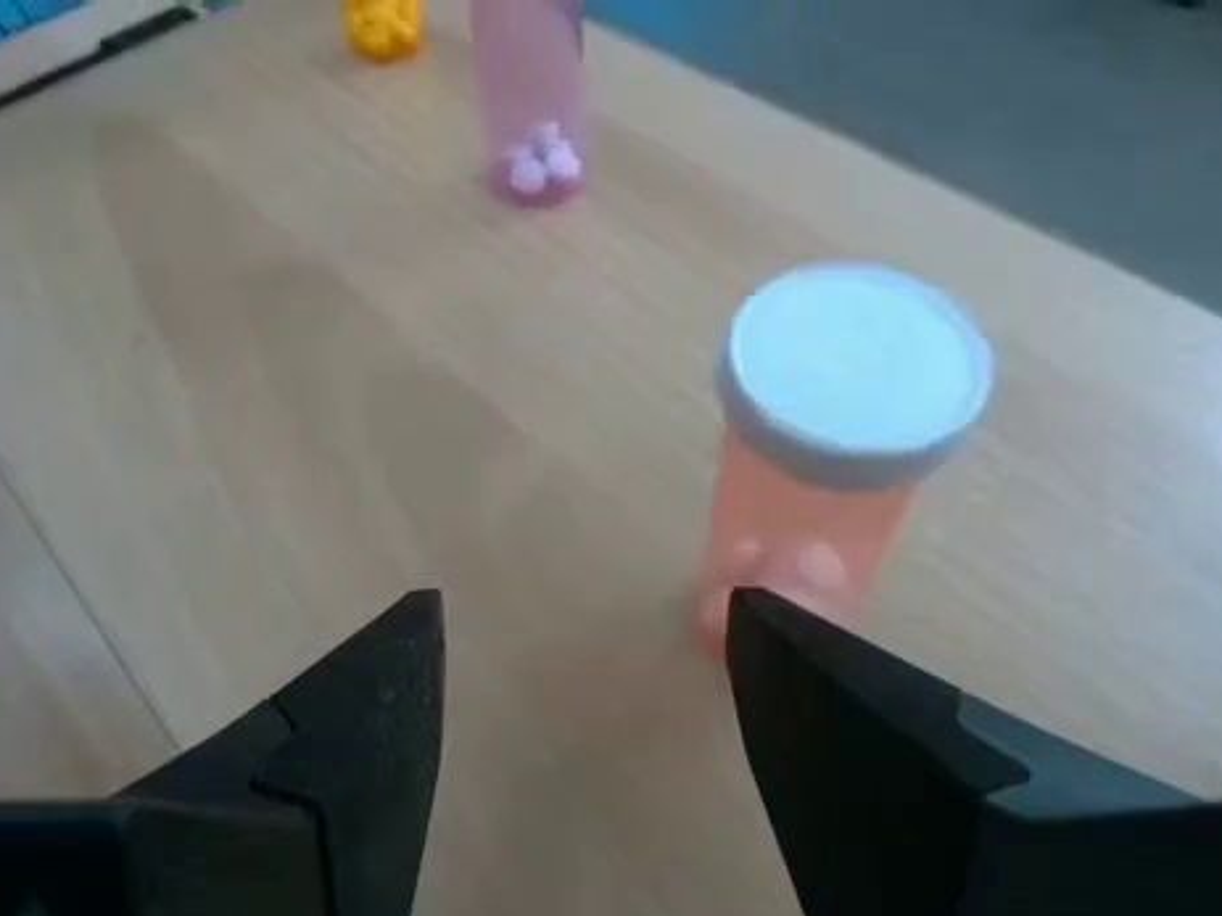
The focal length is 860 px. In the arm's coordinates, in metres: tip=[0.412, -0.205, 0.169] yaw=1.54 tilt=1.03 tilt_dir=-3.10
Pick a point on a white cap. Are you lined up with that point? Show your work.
White cap: pixel (856, 368)
Going straight down, the gripper lands at: (606, 702)
Gap right in the picture ≈ 0.025 m
Gap up in the picture ≈ 0.005 m
Picture right, in the arm's axes = (cos(yaw), sin(yaw)) = (cos(1.54), sin(1.54)) = (0.031, 1.000)
Picture up, in the arm's axes = (-sin(yaw), cos(yaw)) = (-1.000, 0.031)
Move = gap right · picture right + gap up · picture up = 0.025 · (0.031, 1.000) + 0.005 · (-1.000, 0.031) = (-0.004, 0.025) m
New position = tip + move = (0.412, -0.205) + (-0.004, 0.025) = (0.408, -0.180) m
Length of the move = √((-0.004)² + 0.025²) = 0.025 m
Lined up (within 0.02 m)? 0.025 ≥ 0.02, so no
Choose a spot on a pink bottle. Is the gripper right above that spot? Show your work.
Pink bottle: pixel (529, 106)
Going straight down, the gripper lands at: (606, 702)
Gap right in the picture ≈ -0.010 m
Gap up in the picture ≈ 0.126 m
Picture right, in the arm's axes = (cos(yaw), sin(yaw)) = (cos(1.54), sin(1.54)) = (0.031, 1.000)
Picture up, in the arm's axes = (-sin(yaw), cos(yaw)) = (-1.000, 0.031)
Move = gap right · picture right + gap up · picture up = -0.010 · (0.031, 1.000) + 0.126 · (-1.000, 0.031) = (-0.126, -0.006) m
New position = tip + move = (0.412, -0.205) + (-0.126, -0.006) = (0.286, -0.211) m
Length of the move = √((-0.126)² + (-0.006)²) = 0.126 m
Lined up (within 0.02 m)? 0.126 ≥ 0.02, so no
